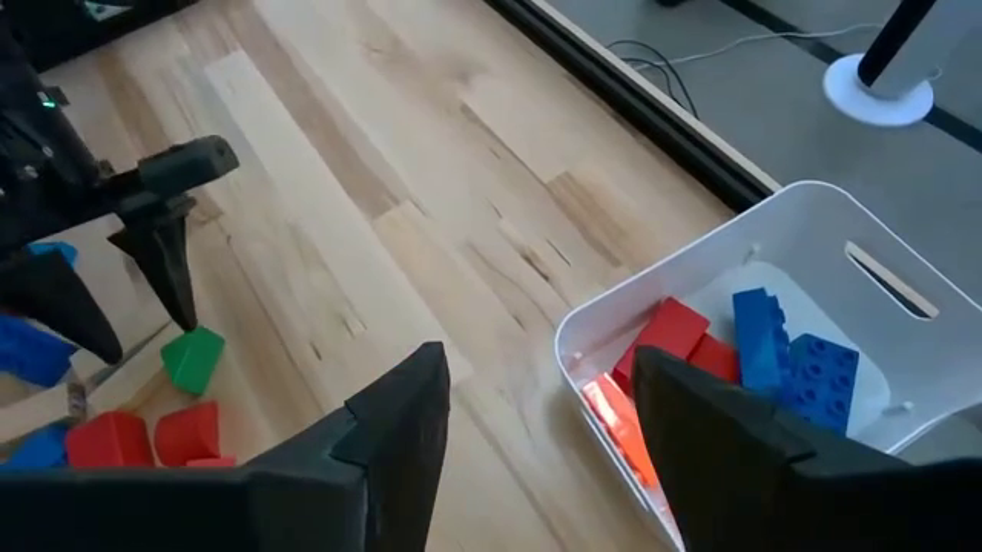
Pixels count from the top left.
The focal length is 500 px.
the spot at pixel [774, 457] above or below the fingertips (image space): below
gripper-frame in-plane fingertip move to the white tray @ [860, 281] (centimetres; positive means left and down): [-20.3, 4.9]
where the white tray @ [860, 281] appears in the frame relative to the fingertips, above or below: above
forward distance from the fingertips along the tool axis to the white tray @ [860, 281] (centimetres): 18.1
